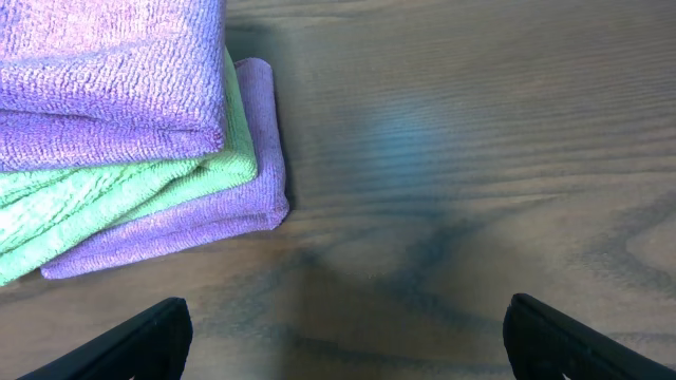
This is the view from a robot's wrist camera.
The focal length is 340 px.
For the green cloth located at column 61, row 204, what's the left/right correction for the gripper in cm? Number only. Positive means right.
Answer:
-12.8
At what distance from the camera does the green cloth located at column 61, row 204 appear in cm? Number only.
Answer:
15.6
